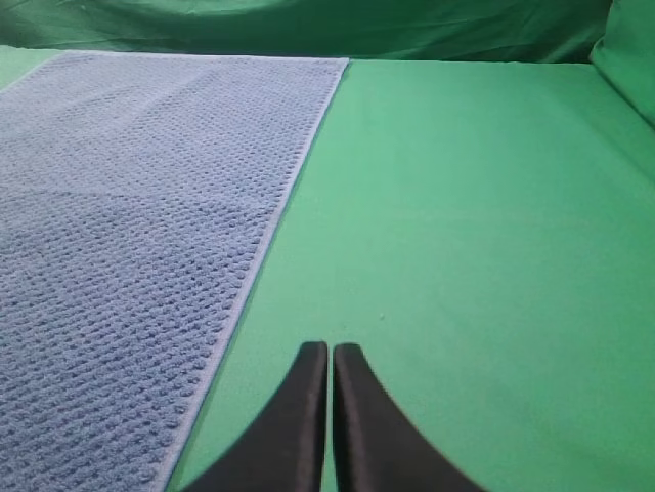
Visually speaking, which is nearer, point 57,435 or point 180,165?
point 57,435

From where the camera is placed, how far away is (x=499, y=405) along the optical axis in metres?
0.251

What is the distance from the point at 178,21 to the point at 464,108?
0.434 m

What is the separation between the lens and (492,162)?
43.6cm

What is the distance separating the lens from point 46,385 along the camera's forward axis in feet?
0.881

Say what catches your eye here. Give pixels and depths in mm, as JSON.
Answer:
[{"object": "towel", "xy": [124, 236], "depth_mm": 369}]

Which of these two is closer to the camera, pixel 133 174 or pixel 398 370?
pixel 398 370

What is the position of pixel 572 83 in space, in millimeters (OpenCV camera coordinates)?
(271, -165, 564)

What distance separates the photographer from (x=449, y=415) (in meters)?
0.248

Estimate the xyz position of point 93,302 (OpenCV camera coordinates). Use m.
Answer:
(-0.146, 0.044, 0.317)

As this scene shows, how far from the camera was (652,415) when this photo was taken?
0.244 metres

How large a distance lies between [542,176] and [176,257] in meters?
0.295

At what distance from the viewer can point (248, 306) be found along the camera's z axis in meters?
0.310

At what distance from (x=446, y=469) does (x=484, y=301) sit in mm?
250

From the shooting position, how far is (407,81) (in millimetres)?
590

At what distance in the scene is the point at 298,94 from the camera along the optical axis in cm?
56.9

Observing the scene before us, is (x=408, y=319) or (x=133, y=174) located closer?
(x=408, y=319)

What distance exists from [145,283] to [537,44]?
56.5 centimetres
